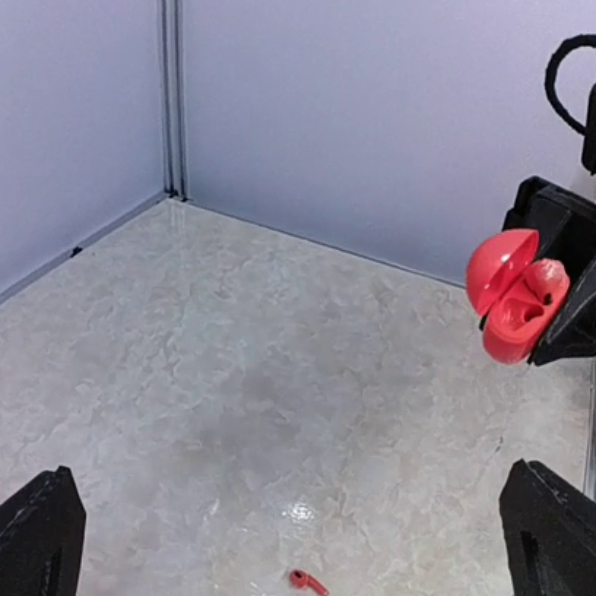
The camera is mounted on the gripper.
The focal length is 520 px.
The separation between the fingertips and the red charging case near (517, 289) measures 141 millimeters.
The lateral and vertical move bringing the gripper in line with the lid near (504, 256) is 86 millimeters right and 0 millimeters up.
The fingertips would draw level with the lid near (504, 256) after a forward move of 106 millimeters.
